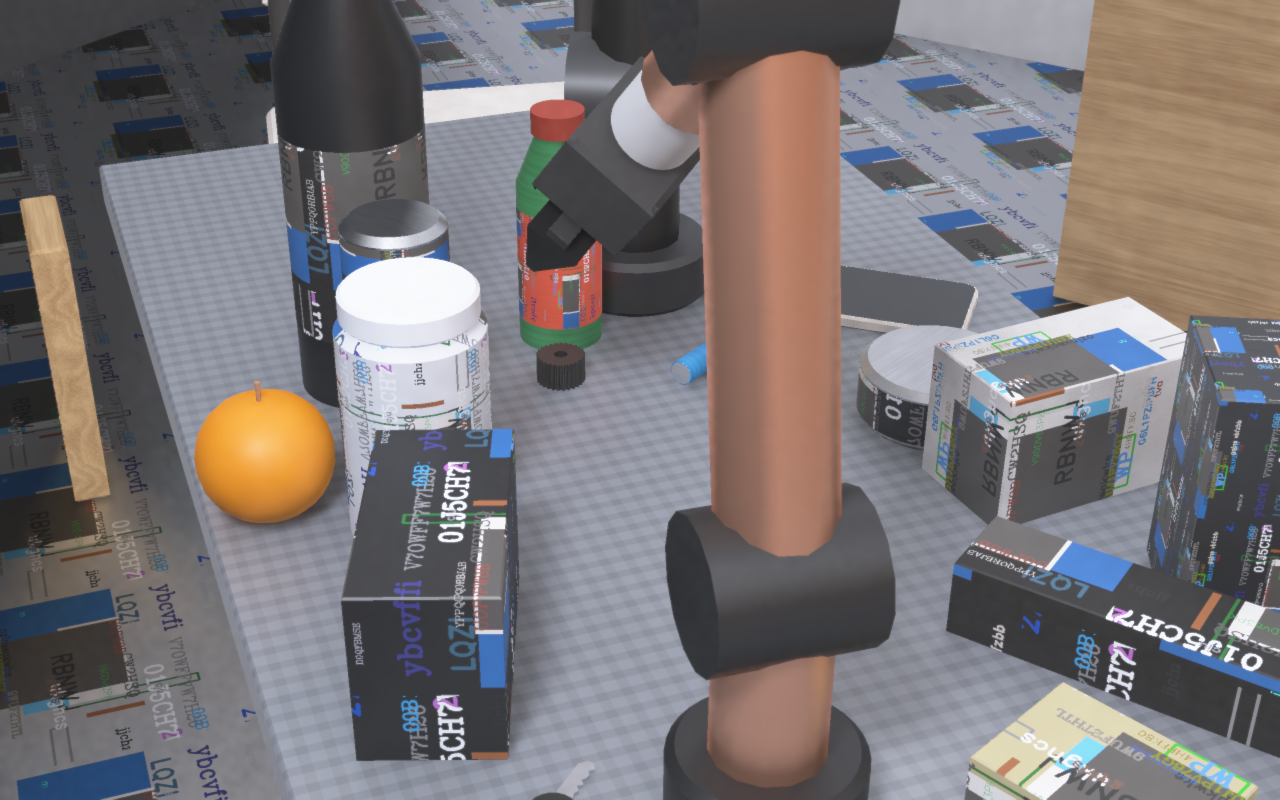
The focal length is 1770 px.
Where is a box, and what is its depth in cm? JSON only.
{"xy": [434, 597], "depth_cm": 67.9}
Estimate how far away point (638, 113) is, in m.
0.777
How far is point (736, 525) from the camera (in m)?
0.612
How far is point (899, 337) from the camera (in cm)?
96.4
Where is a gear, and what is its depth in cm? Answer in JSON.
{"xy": [560, 366], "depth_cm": 97.4}
